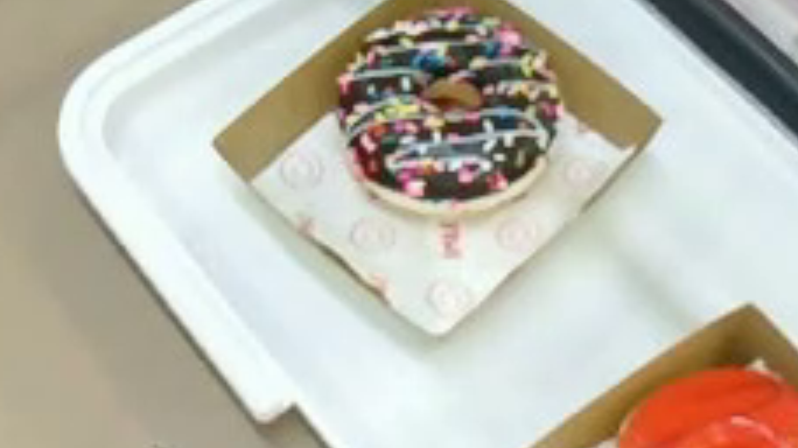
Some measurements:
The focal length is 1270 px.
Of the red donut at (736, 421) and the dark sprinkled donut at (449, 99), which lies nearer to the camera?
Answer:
The red donut.
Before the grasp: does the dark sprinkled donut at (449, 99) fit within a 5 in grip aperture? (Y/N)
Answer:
Y.
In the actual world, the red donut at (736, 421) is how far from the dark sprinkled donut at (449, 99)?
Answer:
17.6 cm.
